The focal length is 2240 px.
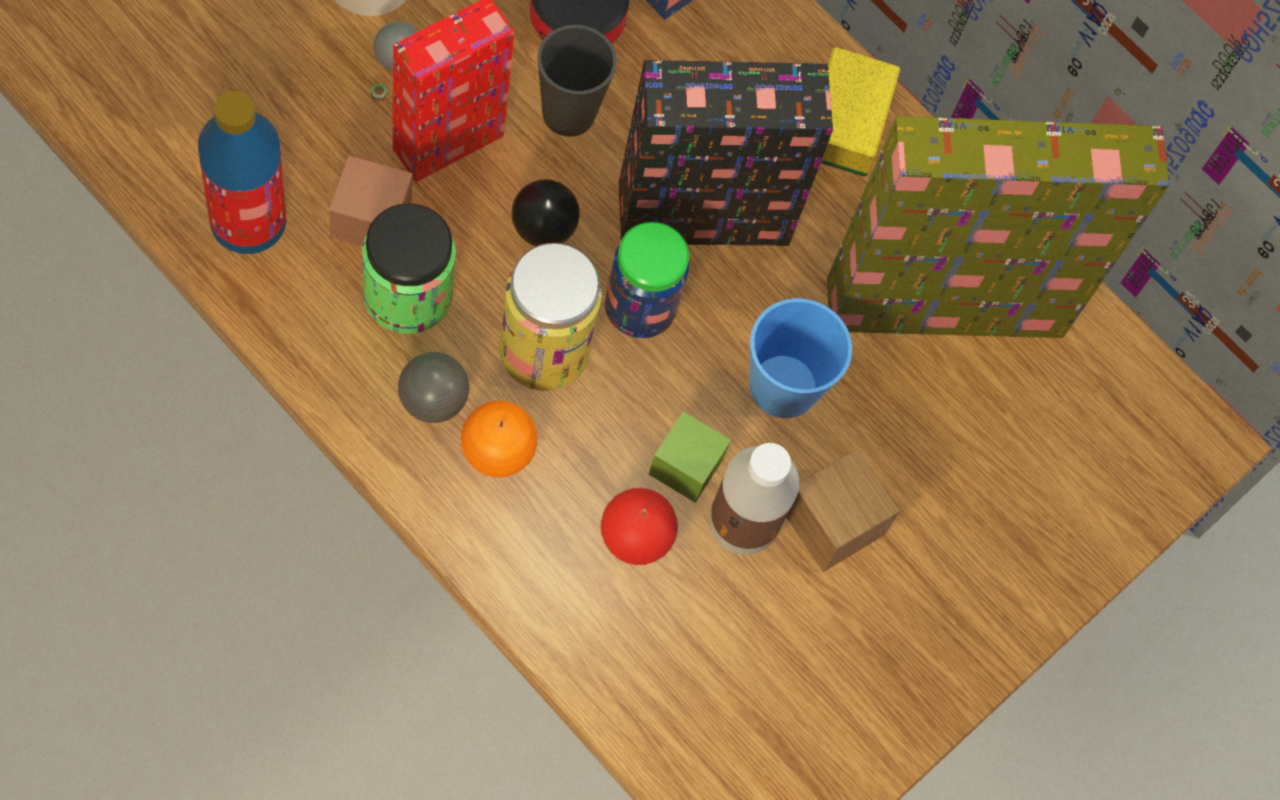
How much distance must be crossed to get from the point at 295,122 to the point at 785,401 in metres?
0.481

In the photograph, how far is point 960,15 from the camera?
2260 mm

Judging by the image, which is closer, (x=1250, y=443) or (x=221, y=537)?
(x=1250, y=443)

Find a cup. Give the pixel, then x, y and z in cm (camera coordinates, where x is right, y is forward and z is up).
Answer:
(575, 70), at (-5.5, 189.9, 27.9)

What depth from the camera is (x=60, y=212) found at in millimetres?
2553

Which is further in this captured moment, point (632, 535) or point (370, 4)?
point (370, 4)

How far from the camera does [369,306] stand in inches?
71.30

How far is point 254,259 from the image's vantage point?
1.838m

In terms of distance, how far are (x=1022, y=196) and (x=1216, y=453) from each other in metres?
0.353

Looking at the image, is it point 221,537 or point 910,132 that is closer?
point 910,132

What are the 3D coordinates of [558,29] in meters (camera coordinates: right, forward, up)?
(-0.067, 1.846, 0.305)

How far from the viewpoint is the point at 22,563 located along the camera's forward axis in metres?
2.395

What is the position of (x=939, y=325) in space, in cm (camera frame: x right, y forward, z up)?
(24.8, 185.9, 6.2)

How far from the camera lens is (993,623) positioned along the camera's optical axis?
5.863ft

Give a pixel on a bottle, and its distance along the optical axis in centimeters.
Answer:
(242, 176), 171.7 centimeters

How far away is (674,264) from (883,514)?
0.254 meters

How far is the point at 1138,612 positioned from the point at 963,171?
1.029m

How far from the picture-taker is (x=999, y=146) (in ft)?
5.346

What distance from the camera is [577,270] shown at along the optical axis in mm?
1715
